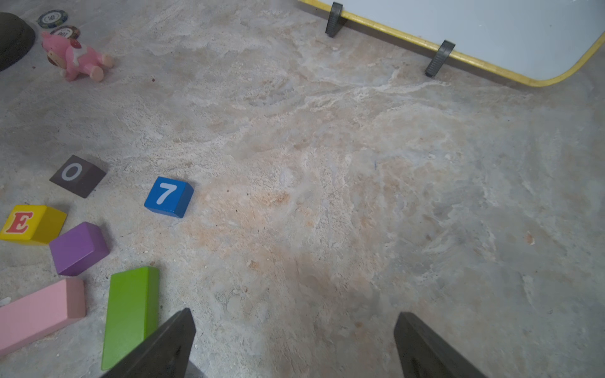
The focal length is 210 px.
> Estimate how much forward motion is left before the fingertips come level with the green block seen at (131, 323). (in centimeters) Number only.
3.8
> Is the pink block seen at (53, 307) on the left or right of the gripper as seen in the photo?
left
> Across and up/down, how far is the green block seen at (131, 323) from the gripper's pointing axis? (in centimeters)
left 12.1; down 5.8
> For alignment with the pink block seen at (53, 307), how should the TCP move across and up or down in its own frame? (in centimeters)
left 18.5; down 5.4
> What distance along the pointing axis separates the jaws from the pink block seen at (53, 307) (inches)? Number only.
1.8
